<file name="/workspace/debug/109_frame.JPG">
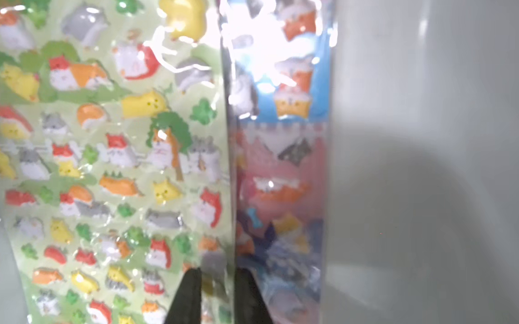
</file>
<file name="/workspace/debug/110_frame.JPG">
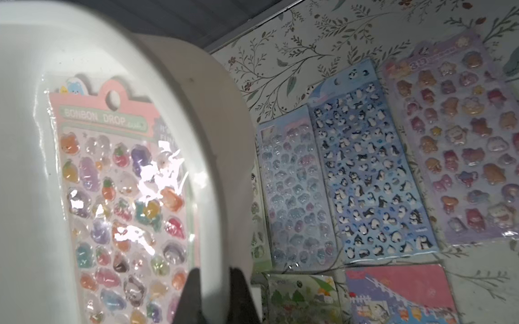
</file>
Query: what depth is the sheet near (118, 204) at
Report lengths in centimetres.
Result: Its depth is about 15.0 centimetres.
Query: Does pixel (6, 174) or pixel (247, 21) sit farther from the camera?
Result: Pixel (247, 21) is further away.
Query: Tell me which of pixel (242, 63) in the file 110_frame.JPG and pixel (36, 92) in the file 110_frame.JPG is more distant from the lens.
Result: I think pixel (242, 63) in the file 110_frame.JPG.
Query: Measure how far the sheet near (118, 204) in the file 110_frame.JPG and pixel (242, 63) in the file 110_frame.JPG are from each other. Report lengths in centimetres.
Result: About 45.4 centimetres.
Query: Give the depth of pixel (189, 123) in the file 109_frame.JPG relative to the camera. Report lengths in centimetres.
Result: Roughly 8.6 centimetres from the viewpoint.
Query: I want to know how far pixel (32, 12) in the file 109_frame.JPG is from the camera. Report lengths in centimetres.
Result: 6.6 centimetres.
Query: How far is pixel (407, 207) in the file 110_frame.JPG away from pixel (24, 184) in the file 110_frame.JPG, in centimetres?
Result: About 34.9 centimetres apart.
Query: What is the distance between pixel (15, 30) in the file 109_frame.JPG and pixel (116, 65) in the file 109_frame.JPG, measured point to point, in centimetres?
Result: The distance is about 2.8 centimetres.
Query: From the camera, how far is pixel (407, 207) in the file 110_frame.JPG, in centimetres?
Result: Somewhere near 35.8 centimetres.
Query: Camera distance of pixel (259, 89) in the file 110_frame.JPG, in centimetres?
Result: Maybe 51.8 centimetres.
